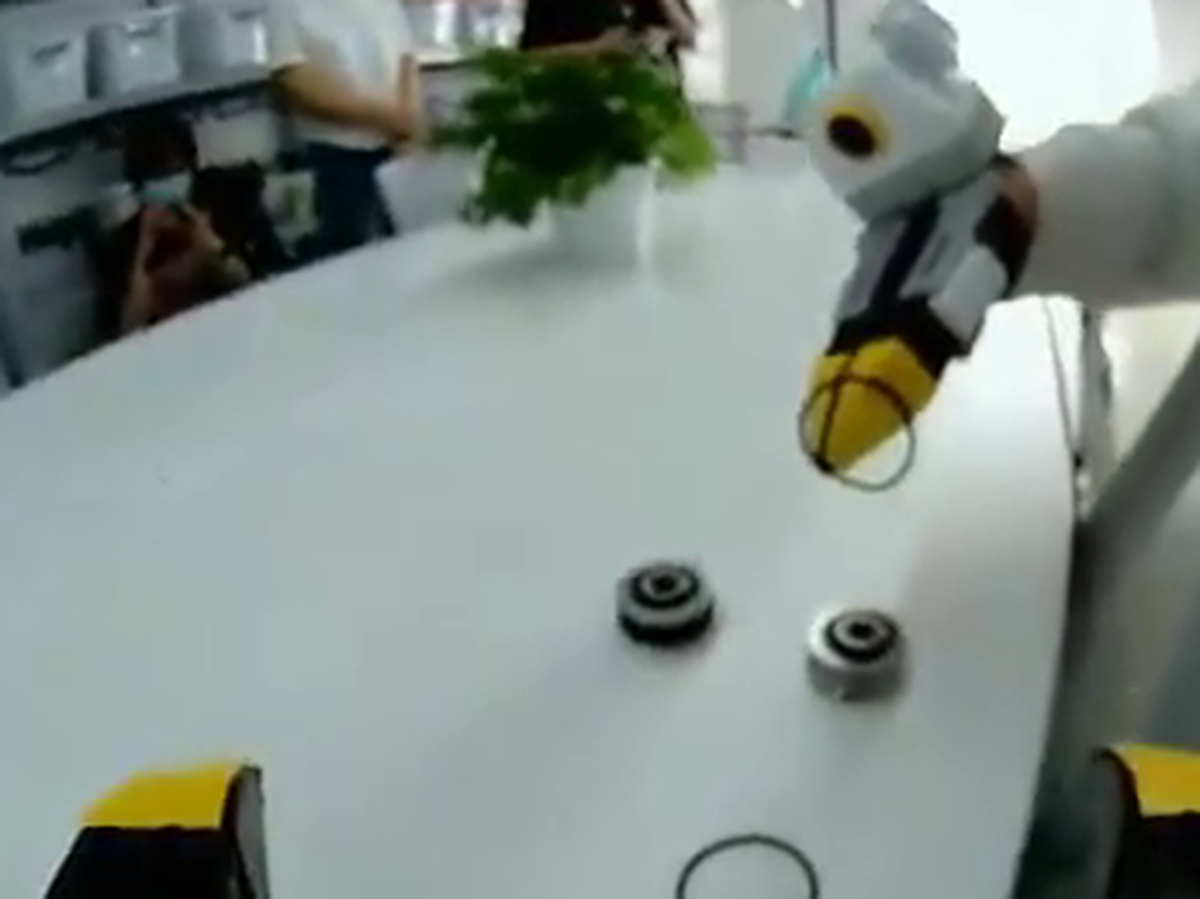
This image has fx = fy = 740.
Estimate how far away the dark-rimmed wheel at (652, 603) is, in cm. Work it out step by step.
Real span: about 4.1 cm
Endpoints: (617, 603), (714, 603)
Span in pixels = 714 - 617 = 97 px
Depth = focal length * real span / span in pixels = 740 * 4.1 / 97 = 31.3 cm
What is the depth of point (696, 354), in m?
0.620
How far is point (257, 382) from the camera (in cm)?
65.3
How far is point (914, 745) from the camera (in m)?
0.244
